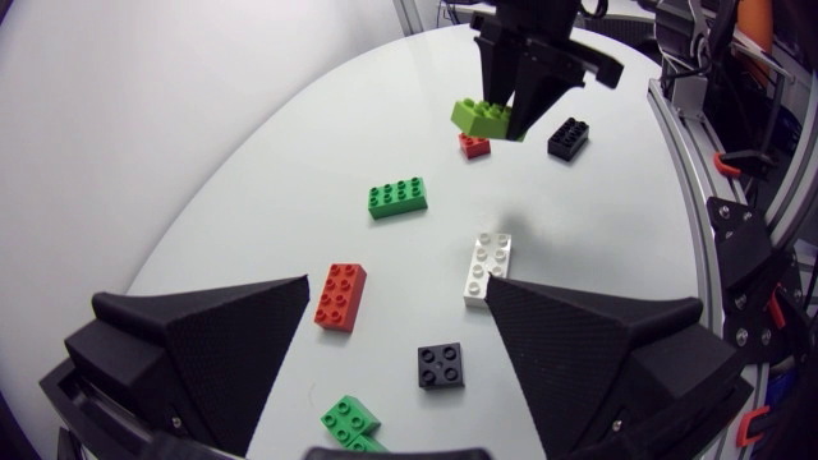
Please work out how wide the long red brick at pixel [340, 297] is. In millimeters, please.
35
Any idea how far the small black brick at pixel [440, 366] is from the long red brick at pixel [340, 297], in millimeters?
108
